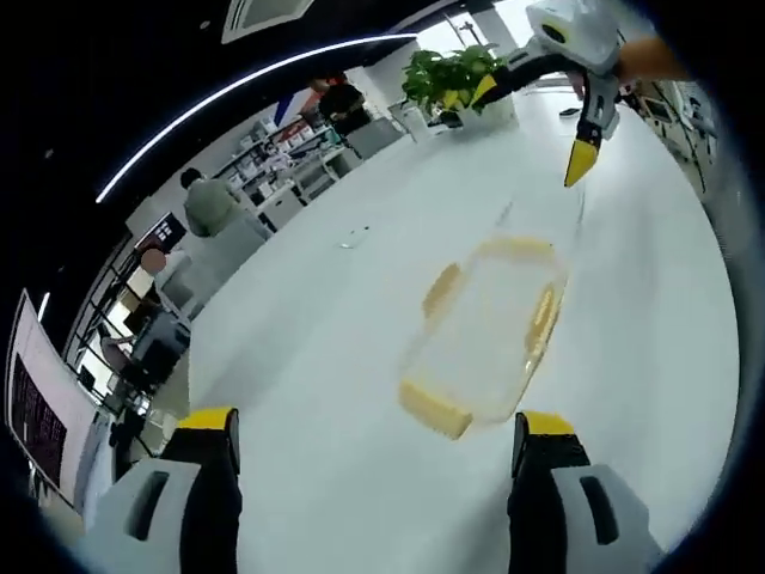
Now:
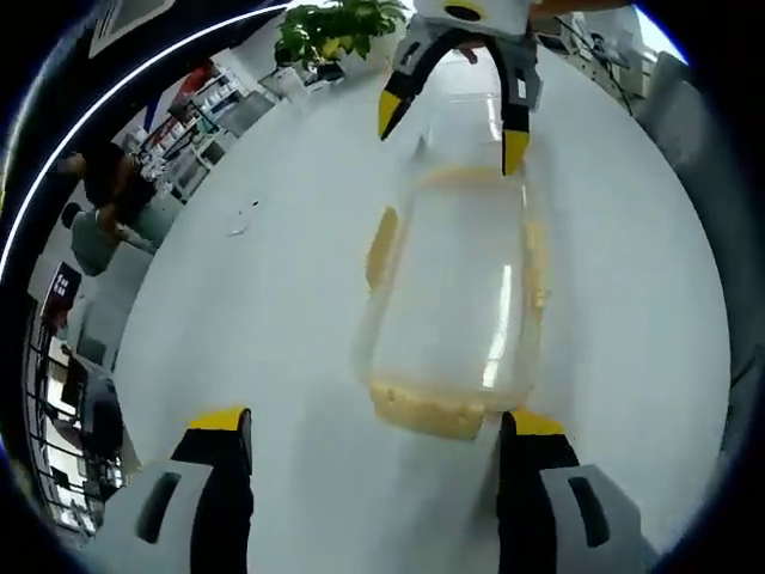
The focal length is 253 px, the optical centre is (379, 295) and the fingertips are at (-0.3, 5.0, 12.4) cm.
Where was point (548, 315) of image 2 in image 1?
[543, 365]
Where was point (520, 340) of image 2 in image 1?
[517, 378]
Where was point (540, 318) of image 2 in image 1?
[536, 365]
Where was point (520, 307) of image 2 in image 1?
[523, 354]
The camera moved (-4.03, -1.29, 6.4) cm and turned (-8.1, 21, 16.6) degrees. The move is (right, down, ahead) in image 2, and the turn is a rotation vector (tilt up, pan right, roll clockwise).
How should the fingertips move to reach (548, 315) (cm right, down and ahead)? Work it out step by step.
Same point in image 1: (543, 365)
Lens distortion: large, but it mostly cancels out here
Without the rotation = (543, 365) rotated by (8.1, -21, -16.6) degrees = (438, 291)
Parallax in x = 438 − 548 = -110 px
Pixels from centre = 438 − 379 = 59 px
Depth = (focal length × move right − pixels from centre × move ahead) ÷ parallax = (253 × (-4.03) − 59 × 6.4) ÷ (-110) = (-1019.59 − 377.6) ÷ (-110) = -1397.19 ÷ (-110) = 12.7 cm
Right of the camera ≈ 10.1 cm
Down from the camera ≈ 1.2 cm
From the fingertips = (right, down, depth) − fingertips = (10.1, 1.2, 12.7) − (-0.3, 5.0, 12.4) = (10.4, -3.8, 0.3) cm
Would the fingertips close on that exact spot? no
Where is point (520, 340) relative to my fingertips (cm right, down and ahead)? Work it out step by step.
Same point in image 1: (517, 378)
Lens distortion: large, but it mostly cancels out here
Without the rotation = (517, 378) rotated by (8.1, -21, -16.6) degrees = (422, 308)
Parallax in x = 422 − 520 = -98 px
Pixels from centre = 422 − 379 = 43 px
Depth = (focal length × move right − pixels from centre × move ahead) ÷ parallax = (253 × (-4.03) − 43 × 6.4) ÷ (-98) = (-1019.59 − 275.2) ÷ (-98) = -1294.79 ÷ (-98) = 13.2 cm
Right of the camera ≈ 8.4 cm
Down from the camera ≈ 2.7 cm
From the fingertips = (right, down, depth) − fingertips = (8.4, 2.7, 13.2) − (-0.3, 5.0, 12.4) = (8.7, -2.3, 0.8) cm
Would the fingertips close on that exact spot? no
